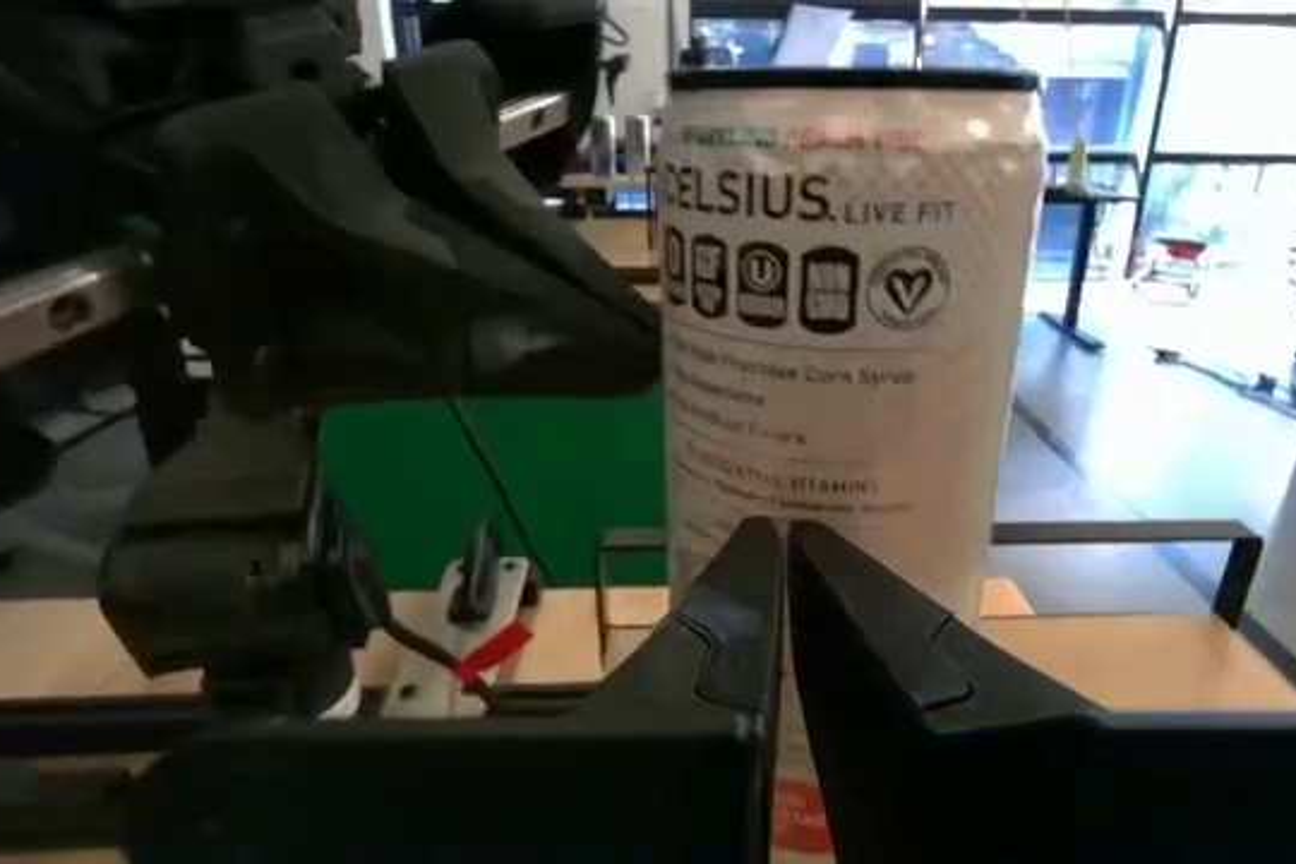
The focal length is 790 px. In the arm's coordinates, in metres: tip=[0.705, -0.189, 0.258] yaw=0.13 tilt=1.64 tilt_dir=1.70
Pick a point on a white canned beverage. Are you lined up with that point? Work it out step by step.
White canned beverage: pixel (855, 176)
Going straight down, the gripper lands at: (801, 558)
Offset right in the image ≈ 0.003 m
Offset up in the image ≈ -0.002 m
Image right, in the arm's axes = (cos(yaw), sin(yaw)) = (cos(0.13), sin(0.13)) = (0.992, 0.130)
Image up, in the arm's axes = (-sin(yaw), cos(yaw)) = (-0.130, 0.992)
Move = offset right × image right + offset up × image up = 0.003 × (0.992, 0.130) + (-0.002) × (-0.130, 0.992) = (0.003, -0.002) m
Target = tip + move = (0.705, -0.189) + (0.003, -0.002) = (0.708, -0.191) m
Distance to move = √(0.003² + (-0.002)²) = 0.004 m
Lined up (within 0.02 m)? 0.004 < 0.02, so yes
